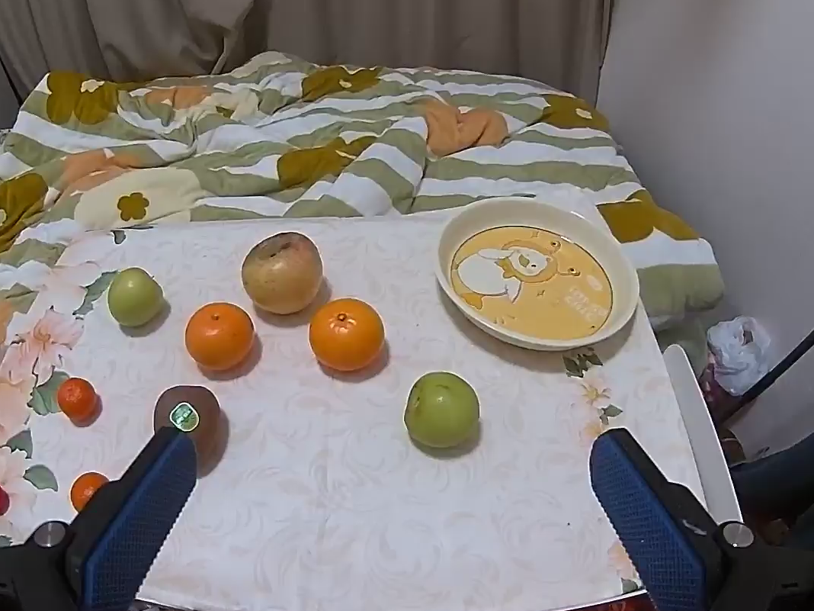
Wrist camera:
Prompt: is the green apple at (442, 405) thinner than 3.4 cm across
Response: No

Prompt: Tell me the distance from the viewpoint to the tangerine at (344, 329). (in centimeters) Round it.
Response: The tangerine at (344, 329) sits about 35 cm away.

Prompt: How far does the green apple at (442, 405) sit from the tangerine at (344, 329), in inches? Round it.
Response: Looks like 4 in.

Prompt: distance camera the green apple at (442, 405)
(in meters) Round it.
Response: It's roughly 0.31 m from the lens.

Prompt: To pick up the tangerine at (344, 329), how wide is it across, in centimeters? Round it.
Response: Looks like 6 cm.

